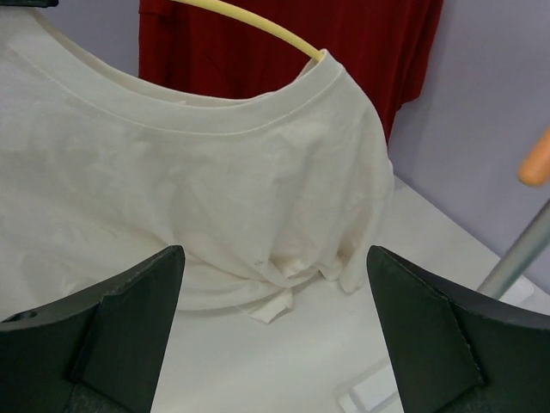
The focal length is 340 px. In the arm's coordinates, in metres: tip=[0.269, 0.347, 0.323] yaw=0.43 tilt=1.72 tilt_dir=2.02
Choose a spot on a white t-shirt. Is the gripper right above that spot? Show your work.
White t-shirt: pixel (123, 167)
Spot straight below the gripper: below the image
Gap right in the image ≈ -0.114 m
Gap up in the image ≈ 0.117 m
Image right, in the arm's axes = (cos(yaw), sin(yaw)) = (cos(0.43), sin(0.43)) = (0.909, 0.417)
Image up, in the arm's axes = (-sin(yaw), cos(yaw)) = (-0.417, 0.909)
Move = gap right × image right + gap up × image up = -0.114 × (0.909, 0.417) + 0.117 × (-0.417, 0.909) = (-0.152, 0.059) m
New position = tip + move = (0.269, 0.347) + (-0.152, 0.059) = (0.117, 0.406) m
Length of the move = √((-0.152)² + 0.059²) = 0.163 m
Lined up (within 0.02 m)? 0.163 ≥ 0.02, so no
